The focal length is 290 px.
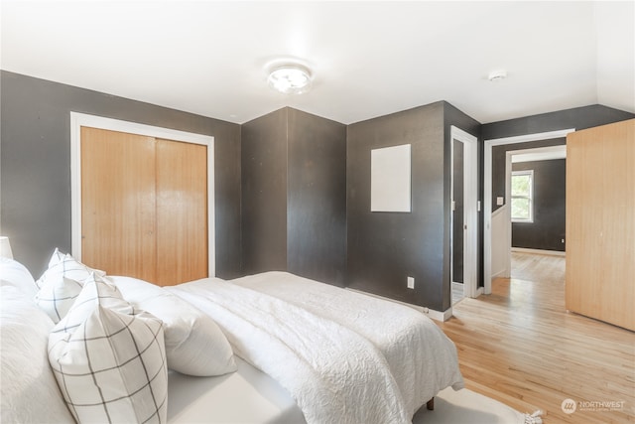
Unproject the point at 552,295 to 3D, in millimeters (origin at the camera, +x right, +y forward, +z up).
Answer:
(3100, 3766, -1101)

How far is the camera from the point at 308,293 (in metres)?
1.87

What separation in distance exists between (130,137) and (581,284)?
4965mm

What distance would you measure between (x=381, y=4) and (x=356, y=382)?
6.03 feet

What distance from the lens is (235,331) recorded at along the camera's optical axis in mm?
1274

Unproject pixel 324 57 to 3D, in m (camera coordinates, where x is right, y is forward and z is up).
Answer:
(0.05, 2.10, 1.14)

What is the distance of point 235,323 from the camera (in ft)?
4.32

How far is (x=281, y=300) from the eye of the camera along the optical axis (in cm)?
162

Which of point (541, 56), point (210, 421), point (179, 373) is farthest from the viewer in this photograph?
point (541, 56)

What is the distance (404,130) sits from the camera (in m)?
3.28

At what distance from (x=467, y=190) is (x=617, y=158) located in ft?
4.41

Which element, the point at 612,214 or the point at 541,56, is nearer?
the point at 541,56

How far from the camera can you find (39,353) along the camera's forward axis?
76 centimetres

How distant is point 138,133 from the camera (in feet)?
9.77

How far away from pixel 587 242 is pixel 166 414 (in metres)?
3.88

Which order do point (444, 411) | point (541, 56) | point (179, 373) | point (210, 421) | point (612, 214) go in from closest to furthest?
point (210, 421), point (179, 373), point (444, 411), point (541, 56), point (612, 214)

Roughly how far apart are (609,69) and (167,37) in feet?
10.6

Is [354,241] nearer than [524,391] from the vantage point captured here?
No

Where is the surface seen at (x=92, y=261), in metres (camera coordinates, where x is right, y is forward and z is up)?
(-2.16, 2.73, -0.48)

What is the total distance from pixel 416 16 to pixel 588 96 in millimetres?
2362

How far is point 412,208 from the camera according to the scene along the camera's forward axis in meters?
3.23

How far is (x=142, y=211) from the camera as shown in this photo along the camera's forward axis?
119 inches
